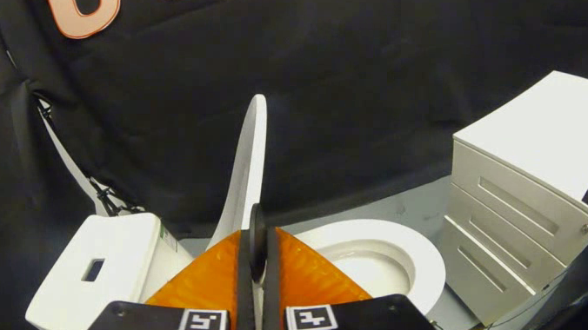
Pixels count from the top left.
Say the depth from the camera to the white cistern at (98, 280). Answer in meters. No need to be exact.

about 0.37 meters

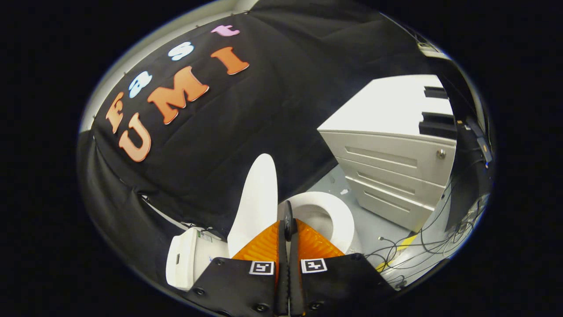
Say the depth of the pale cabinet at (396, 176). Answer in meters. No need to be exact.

about 0.33 meters

